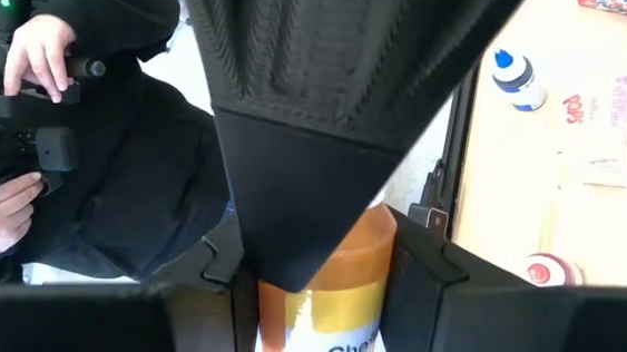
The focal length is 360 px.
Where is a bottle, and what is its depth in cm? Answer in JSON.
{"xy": [513, 72], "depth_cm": 34.6}
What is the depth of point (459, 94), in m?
0.47
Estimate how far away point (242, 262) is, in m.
0.07
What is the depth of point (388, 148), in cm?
4.8
